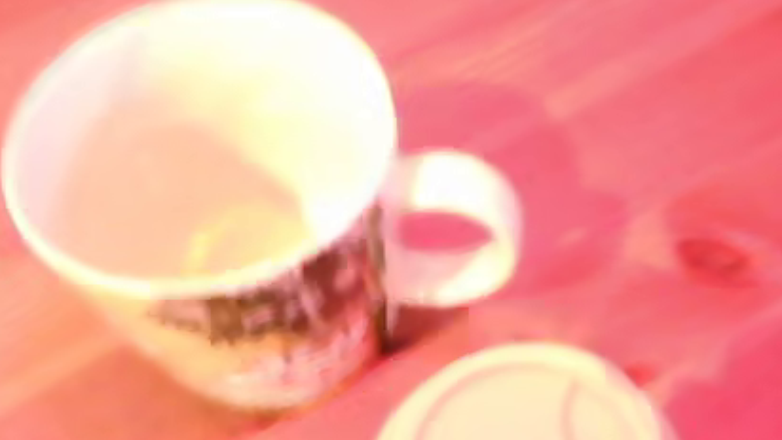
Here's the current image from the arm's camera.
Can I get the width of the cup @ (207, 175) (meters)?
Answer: 0.100 meters
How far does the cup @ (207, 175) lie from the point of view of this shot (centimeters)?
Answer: 24.3 centimeters
